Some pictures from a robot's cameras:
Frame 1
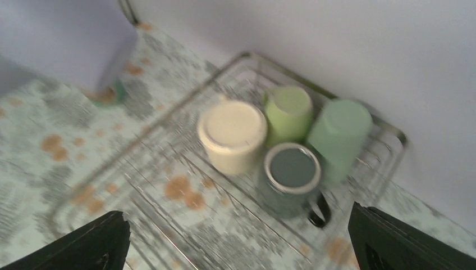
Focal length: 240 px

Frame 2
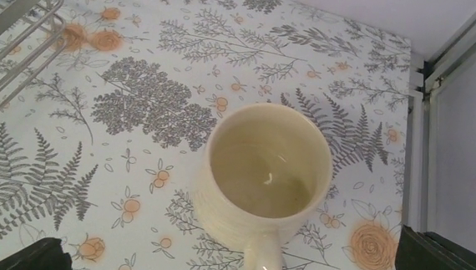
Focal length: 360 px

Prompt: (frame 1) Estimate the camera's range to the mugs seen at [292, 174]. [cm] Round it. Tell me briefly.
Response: About 31 cm from the camera.

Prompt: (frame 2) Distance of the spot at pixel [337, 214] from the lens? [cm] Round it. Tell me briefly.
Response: That's 33 cm.

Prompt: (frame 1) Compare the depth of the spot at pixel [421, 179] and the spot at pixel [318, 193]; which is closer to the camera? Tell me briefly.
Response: That's the spot at pixel [318, 193].

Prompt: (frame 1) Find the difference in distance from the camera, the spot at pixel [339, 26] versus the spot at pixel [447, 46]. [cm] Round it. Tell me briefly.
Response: About 7 cm further away.

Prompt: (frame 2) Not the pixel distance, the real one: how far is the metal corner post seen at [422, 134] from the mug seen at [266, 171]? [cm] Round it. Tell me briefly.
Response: Just about 20 cm.

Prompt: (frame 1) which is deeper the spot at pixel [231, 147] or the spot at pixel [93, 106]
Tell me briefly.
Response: Farther: the spot at pixel [93, 106]

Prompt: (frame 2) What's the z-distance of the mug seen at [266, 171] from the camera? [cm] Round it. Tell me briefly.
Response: Roughly 33 cm from the viewpoint.

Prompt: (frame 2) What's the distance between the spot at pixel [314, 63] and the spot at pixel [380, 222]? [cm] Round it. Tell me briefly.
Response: Roughly 18 cm in a straight line.

